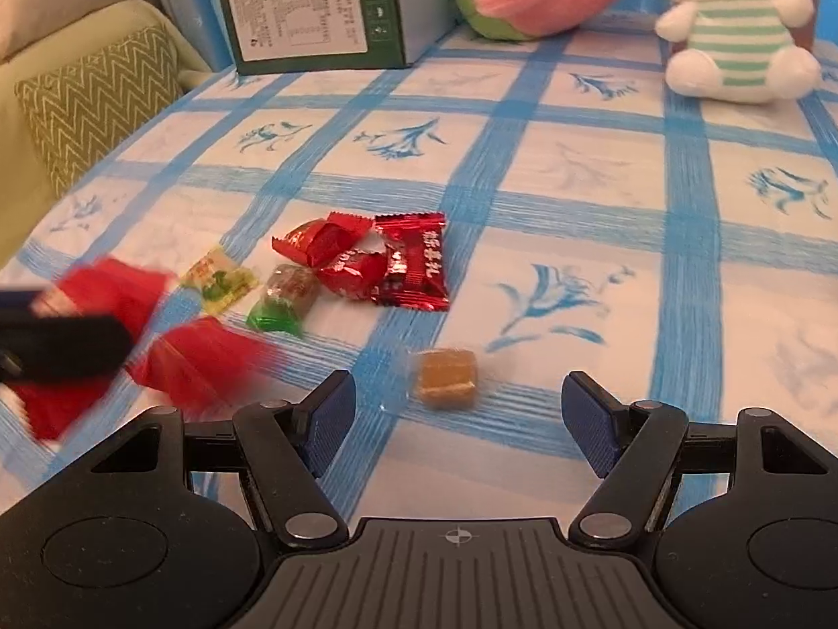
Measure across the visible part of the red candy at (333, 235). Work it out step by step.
Physical span ≈ 4.8 cm
Edge pixels: (286, 257), (371, 218)
Apparent span = √((371 − 286)² + (257 − 218)²) = 94 px
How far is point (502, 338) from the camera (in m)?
0.204
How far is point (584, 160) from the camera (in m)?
0.288
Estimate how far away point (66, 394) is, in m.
0.108
